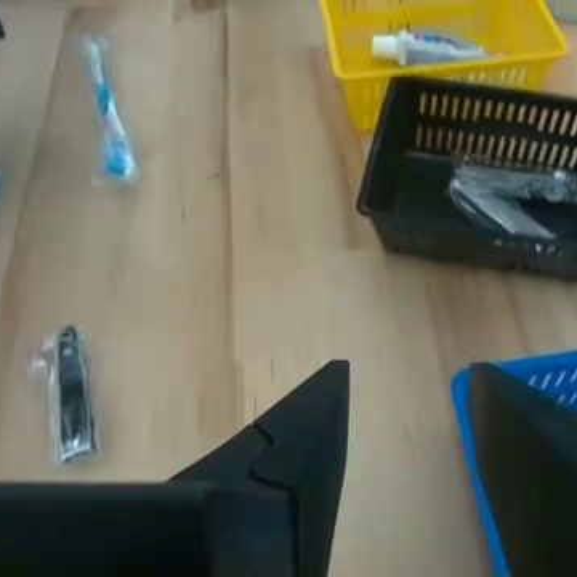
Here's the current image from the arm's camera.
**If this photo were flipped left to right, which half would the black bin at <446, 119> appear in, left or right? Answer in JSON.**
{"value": "left"}

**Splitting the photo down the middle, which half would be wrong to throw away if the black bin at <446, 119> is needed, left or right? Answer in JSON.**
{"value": "right"}

